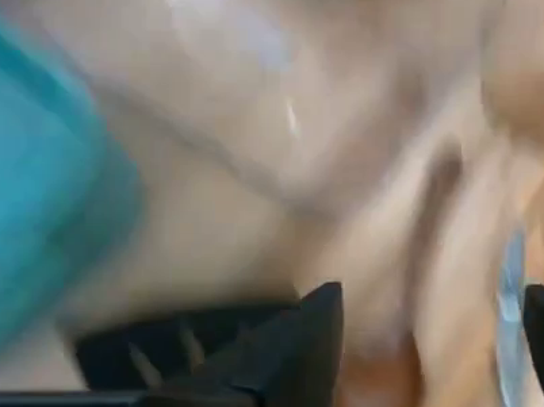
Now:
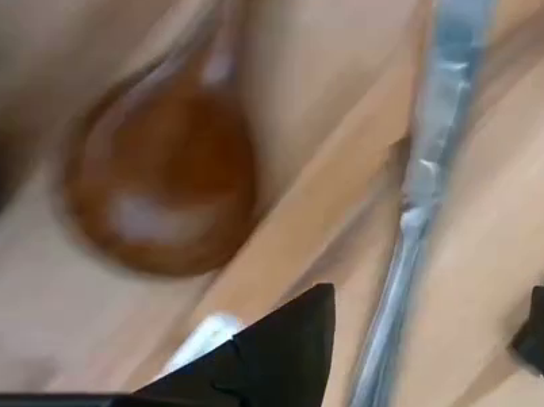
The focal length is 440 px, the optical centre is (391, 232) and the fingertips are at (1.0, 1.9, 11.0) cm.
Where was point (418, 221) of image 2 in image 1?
[511, 400]
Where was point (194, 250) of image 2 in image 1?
out of view
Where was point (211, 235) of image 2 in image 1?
out of view
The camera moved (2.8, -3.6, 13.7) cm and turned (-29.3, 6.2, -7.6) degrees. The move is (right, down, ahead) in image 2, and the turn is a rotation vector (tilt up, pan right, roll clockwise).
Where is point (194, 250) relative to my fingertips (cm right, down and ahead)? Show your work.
In image 1: out of view, so can't triangulate
Depth by eye ≈ 14.8 cm
Right of the camera = (x − centre x) × depth ÷ focal length = (194 − 391) × 14.8 ÷ 440 = -6.6 cm
Down from the camera = (y − centre y) × depth ÷ focal length = (250 − 232) × 14.8 ÷ 440 = 0.6 cm
From the fingertips = (right, down, depth) − fingertips = (-6.6, 0.6, 14.8) − (1.0, 1.9, 11.0) = (-7.6, -1.3, 3.8) cm
Is that point where the fingertips would close? no
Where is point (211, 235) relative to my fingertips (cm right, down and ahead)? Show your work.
In image 1: out of view, so can't triangulate
Depth by eye ≈ 14.9 cm
Right of the camera = (x − centre x) × depth ÷ focal length = (211 − 391) × 14.9 ÷ 440 = -6.1 cm
Down from the camera = (y − centre y) × depth ÷ focal length = (235 − 232) × 14.9 ÷ 440 = 0.1 cm
From the fingertips = (right, down, depth) − fingertips = (-6.1, 0.1, 14.9) − (1.0, 1.9, 11.0) = (-7.1, -1.8, 3.9) cm
Is that point where the fingertips would close? no
